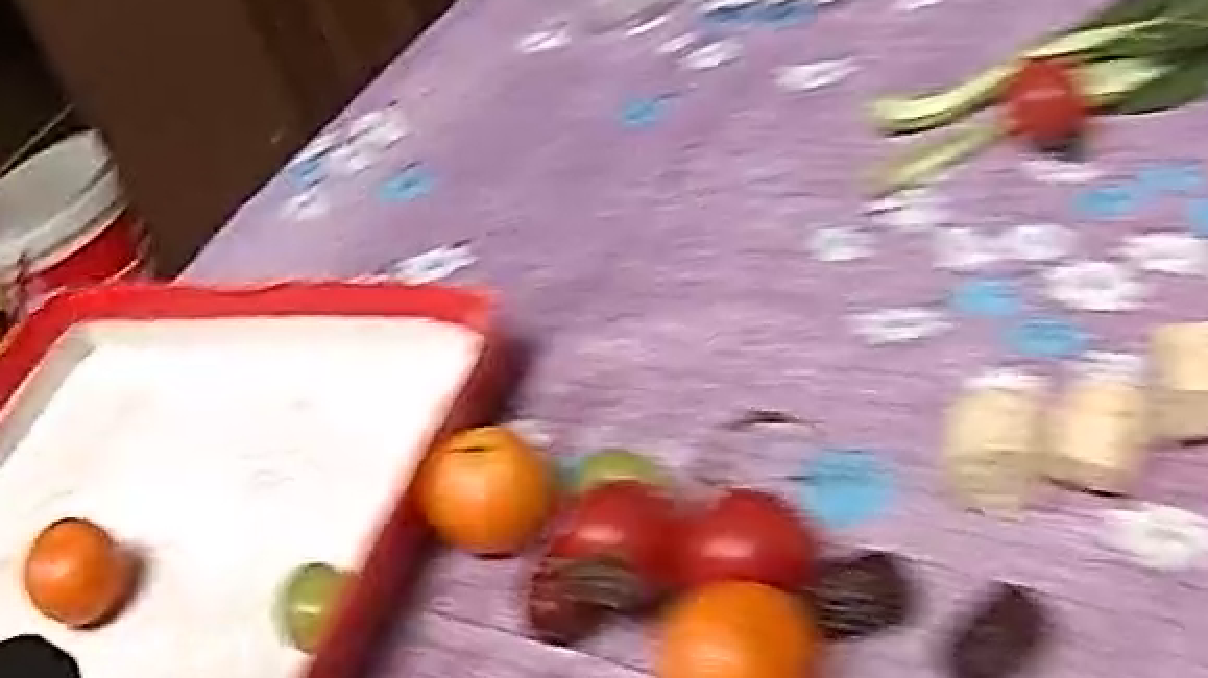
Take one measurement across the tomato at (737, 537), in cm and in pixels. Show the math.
Physical size ≈ 3.1 cm
Endpoints: (682, 535), (814, 541)
Apparent size = sqrt((814 - 682)^2 + (541 - 535)^2) = 132 px
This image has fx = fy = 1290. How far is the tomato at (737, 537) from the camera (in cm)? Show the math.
Depth = focal length * physical size / apparent size = 1290 * 3.1 / 132 = 30.3 cm
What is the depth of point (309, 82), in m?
1.619
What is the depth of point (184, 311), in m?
0.456
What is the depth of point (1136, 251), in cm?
37.1
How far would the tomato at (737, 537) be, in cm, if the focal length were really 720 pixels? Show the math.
Depth = focal length * physical size / apparent size = 720 * 3.1 / 132 = 16.9 cm
